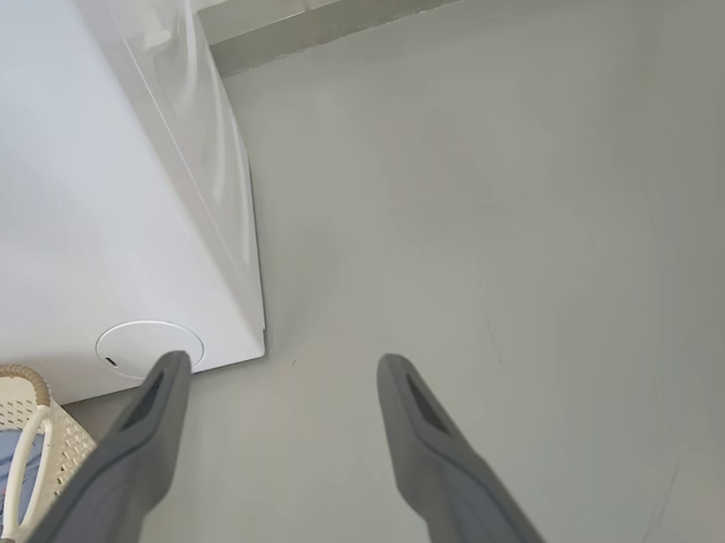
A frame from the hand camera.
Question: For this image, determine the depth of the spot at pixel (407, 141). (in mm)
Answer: Seen from the camera, the spot at pixel (407, 141) lies at a depth of 686 mm.

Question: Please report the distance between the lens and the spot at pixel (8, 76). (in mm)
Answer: The spot at pixel (8, 76) sits 221 mm from the camera.

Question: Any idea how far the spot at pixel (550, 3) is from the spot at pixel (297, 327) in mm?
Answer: The distance separating the spot at pixel (550, 3) and the spot at pixel (297, 327) is roughly 717 mm.

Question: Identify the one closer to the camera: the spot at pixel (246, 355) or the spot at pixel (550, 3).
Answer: Of the two, the spot at pixel (246, 355) and the spot at pixel (550, 3), the one nearest the camera is the spot at pixel (246, 355).

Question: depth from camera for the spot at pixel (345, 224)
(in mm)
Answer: Seen from the camera, the spot at pixel (345, 224) lies at a depth of 600 mm.

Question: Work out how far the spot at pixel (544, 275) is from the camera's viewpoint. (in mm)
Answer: In this image, the depth of the spot at pixel (544, 275) is roughly 502 mm.

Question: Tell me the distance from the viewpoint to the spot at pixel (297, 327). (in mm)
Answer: The z-distance from the camera to the spot at pixel (297, 327) is 508 mm.

